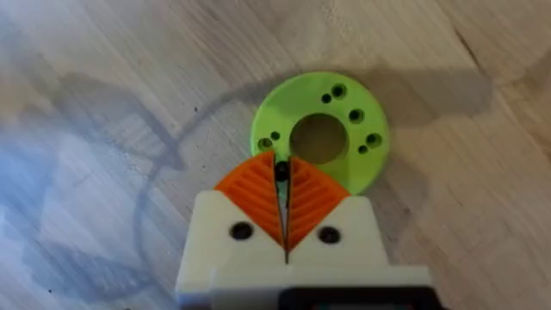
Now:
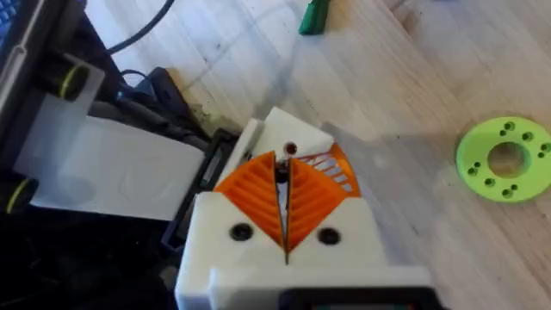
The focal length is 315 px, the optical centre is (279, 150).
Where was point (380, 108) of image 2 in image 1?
[162, 61]
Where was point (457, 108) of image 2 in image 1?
[278, 54]
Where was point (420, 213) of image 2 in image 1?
hidden
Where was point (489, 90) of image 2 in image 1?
[323, 22]
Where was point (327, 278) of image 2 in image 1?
on the gripper
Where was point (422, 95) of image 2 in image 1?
[223, 34]
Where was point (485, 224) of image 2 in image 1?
hidden
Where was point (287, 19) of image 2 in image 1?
out of view
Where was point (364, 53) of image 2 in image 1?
out of view
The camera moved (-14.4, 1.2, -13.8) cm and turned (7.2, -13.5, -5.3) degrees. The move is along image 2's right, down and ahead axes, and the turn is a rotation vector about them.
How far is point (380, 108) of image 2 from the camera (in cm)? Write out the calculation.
Same point in image 1: (162, 61)
Lens distortion: small
Corrected for the turn = (162, 61) rotated by (-7.2, 13.5, 5.3) degrees = (249, 100)
Disparity in x = 249 − 380 = -131 px
Pixels from centre = 249 − 279 = -30 px
Depth = (focal length × move right − pixels from centre × move ahead) ÷ disparity = (315 × (-14.4) − (-30) × (-13.8)) ÷ (-131) = (-4536 − 414) ÷ (-131) = -4950 ÷ (-131) = 37.8 cm
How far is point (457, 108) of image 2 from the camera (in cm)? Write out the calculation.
Same point in image 1: (278, 54)
Lens distortion: small
Corrected for the turn = (278, 54) rotated by (-7.2, 13.5, 5.3) degrees = (360, 98)
Disparity in x = 360 − 457 = -97 px
Pixels from centre = 360 − 279 = 81 px
Depth = (focal length × move right − pixels from centre × move ahead) ÷ disparity = (315 × (-14.4) − 81 × (-13.8)) ÷ (-97) = (-4536 − (-1117.8)) ÷ (-97) = -3418.2 ÷ (-97) = 35.2 cm
